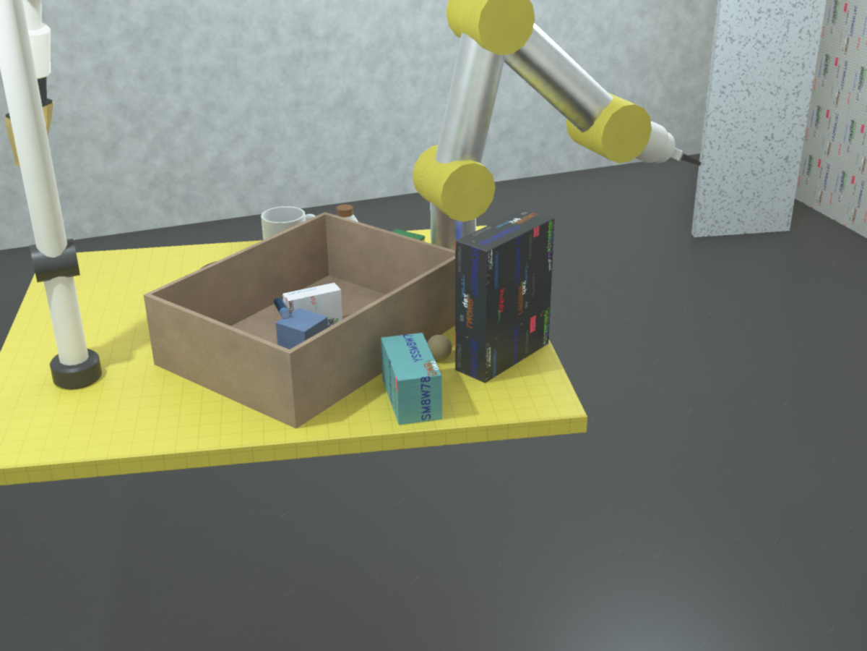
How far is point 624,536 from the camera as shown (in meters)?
2.66

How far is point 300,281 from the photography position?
1844mm

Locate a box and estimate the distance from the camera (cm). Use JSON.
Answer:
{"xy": [411, 378], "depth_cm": 144.8}

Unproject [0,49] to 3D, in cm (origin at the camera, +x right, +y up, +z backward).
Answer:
(-53.7, 34.2, -131.5)

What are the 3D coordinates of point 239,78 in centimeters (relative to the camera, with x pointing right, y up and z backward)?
(-78.3, 99.6, -428.6)

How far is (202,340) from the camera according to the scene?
1529 mm

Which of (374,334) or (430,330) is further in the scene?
(430,330)

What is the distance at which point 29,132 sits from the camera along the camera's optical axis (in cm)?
137.6

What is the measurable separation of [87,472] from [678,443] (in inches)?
77.97

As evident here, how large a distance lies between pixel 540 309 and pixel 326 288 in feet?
1.12

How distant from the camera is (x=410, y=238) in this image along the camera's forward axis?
1.75 m

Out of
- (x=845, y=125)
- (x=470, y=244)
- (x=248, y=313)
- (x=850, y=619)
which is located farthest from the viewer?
(x=845, y=125)

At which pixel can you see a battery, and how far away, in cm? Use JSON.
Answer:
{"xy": [282, 308], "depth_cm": 163.6}

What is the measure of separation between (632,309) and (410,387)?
2419 millimetres

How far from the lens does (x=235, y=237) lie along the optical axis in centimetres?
435.2

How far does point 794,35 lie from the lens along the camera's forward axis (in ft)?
12.99

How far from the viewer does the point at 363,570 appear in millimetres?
2561

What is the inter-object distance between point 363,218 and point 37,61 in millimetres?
2817

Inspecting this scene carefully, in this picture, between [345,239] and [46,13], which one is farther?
[46,13]
